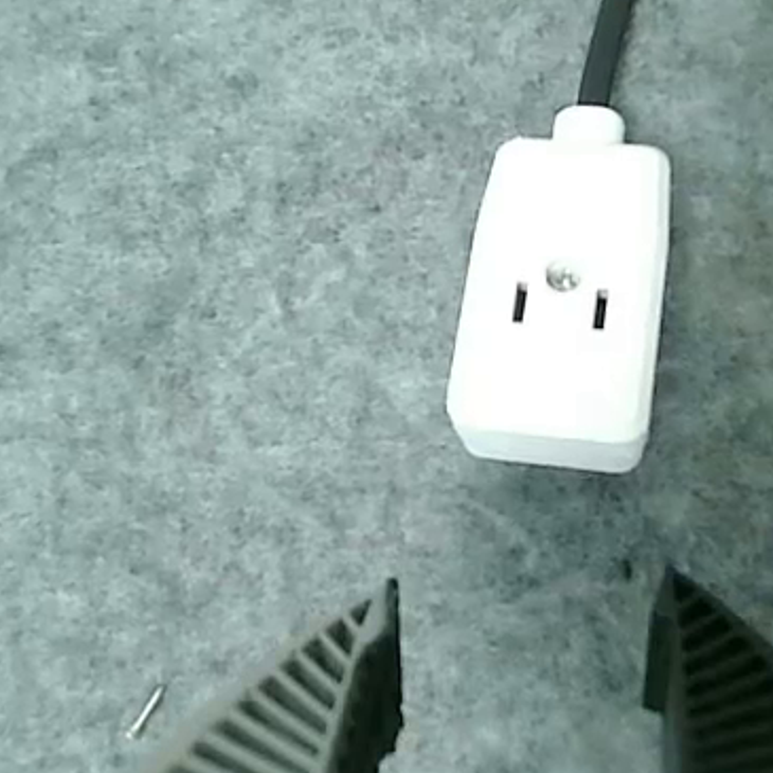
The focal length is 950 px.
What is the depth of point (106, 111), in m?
0.177
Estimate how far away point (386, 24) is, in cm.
17.3
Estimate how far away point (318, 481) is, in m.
0.163
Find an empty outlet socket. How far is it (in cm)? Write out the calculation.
Pixel: (558, 306)
Edge pixels: (542, 465), (583, 103)
Size in the image = √((583 − 542)² + (465 − 103)²) = 364 px
Real size ≈ 5.8 cm
Distance from the camera = focal length × real size ÷ size in the image = 950 × 5.8 ÷ 364 = 15.1 cm
